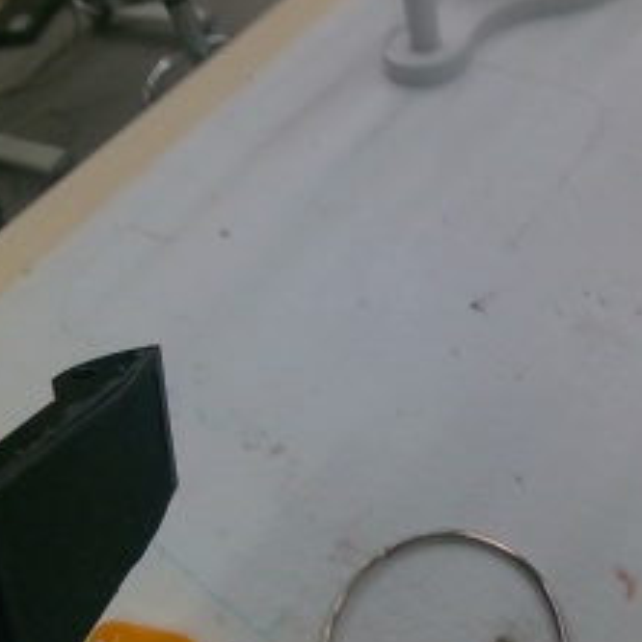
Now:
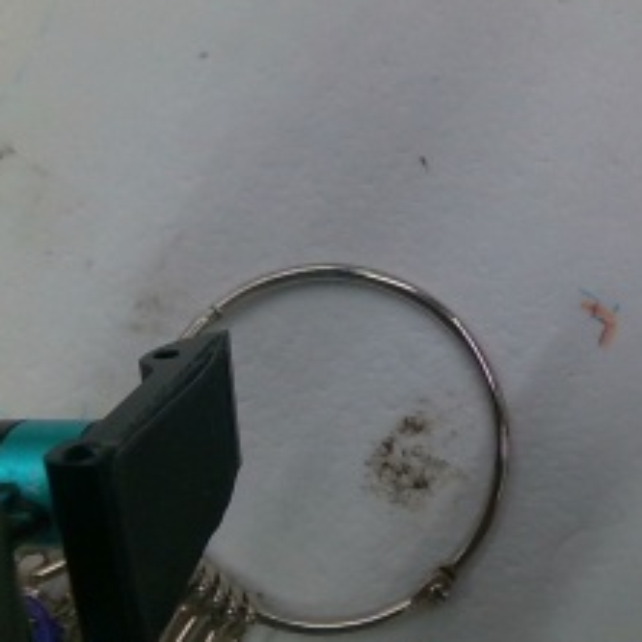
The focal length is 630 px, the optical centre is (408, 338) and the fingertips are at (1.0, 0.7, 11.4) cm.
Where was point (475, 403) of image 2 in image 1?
[546, 631]
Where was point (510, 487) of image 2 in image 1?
out of view
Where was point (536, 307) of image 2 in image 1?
[585, 571]
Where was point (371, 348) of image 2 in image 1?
[480, 587]
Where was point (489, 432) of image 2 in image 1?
out of view
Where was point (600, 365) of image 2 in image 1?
[628, 613]
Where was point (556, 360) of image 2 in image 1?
[599, 606]
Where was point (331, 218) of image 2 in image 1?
[463, 504]
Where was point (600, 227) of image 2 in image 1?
[624, 524]
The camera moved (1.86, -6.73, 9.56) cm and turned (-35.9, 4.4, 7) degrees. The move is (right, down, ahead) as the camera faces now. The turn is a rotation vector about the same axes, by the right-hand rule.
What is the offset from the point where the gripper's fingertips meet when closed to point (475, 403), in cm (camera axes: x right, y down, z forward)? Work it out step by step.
Same point in image 1: (546, 631)
Lens distortion: small
With the camera's turn undone = (546, 631) rotated by (35.9, -4.4, -7) degrees = (495, 201)
Shift in y = 201 - 403 = -202 px
Pixels from centre = 201 - 338 = -137 px
Depth = (focal length × move down - pixels from centre × move ahead) / shift = (630 × (-6.73) - (-137) × 9.56) / (-202) = (-4239.9 - (-1309.72)) / (-202) = -2930.18 / (-202) = 14.5 cm
Right of the camera = (x - centre x) × depth / focal length = (475 - 408) × 14.5 / 630 = 1.5 cm
Down from the camera = (y - centre y) × depth / focal length = (403 - 338) × 14.5 / 630 = 1.5 cm
From the fingertips = (right, down, depth) - fingertips = (1.5, 1.5, 14.5) - (1.0, 0.7, 11.4) = (0.5, 0.8, 3.1) cm
Between the fingers? no
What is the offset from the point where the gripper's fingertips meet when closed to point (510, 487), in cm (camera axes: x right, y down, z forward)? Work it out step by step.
Same point in image 1: out of view, so can't triangulate
Estimated depth ≈ 14.7 cm
Right of the camera = (x - centre x) × depth / focal length = (510 - 408) × 14.7 / 630 = 2.4 cm
Down from the camera = (y - centre y) × depth / focal length = (487 - 338) × 14.7 / 630 = 3.5 cm
From the fingertips = (right, down, depth) - fingertips = (2.4, 3.5, 14.7) - (1.0, 0.7, 11.4) = (1.4, 2.8, 3.3) cm
Between the fingers? no
